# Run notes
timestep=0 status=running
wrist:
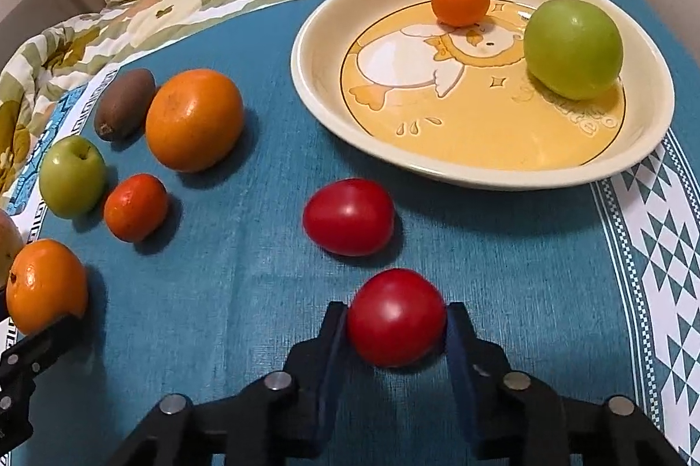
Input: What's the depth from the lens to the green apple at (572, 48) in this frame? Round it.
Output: 0.13 meters.
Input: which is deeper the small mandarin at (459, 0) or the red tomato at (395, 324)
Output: The small mandarin.
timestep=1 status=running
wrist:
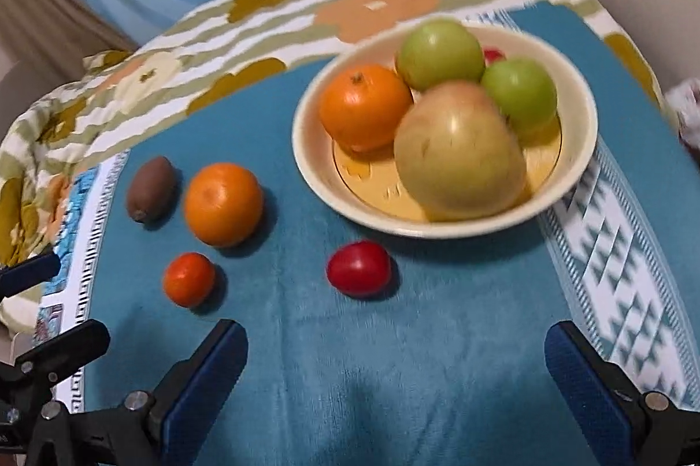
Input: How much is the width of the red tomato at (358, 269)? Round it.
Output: 0.04 meters.
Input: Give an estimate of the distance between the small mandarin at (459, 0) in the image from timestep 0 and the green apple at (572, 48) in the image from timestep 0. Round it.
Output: 0.08 meters.
